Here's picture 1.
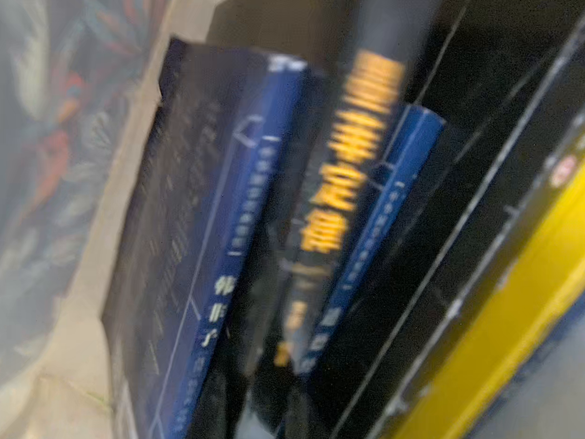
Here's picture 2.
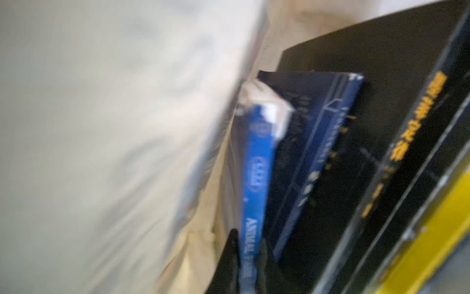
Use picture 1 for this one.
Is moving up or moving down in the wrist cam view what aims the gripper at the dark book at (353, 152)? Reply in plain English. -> To line up on the dark book at (353, 152), the camera view shows the gripper should go up.
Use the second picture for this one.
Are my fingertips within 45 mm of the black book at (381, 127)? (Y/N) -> N
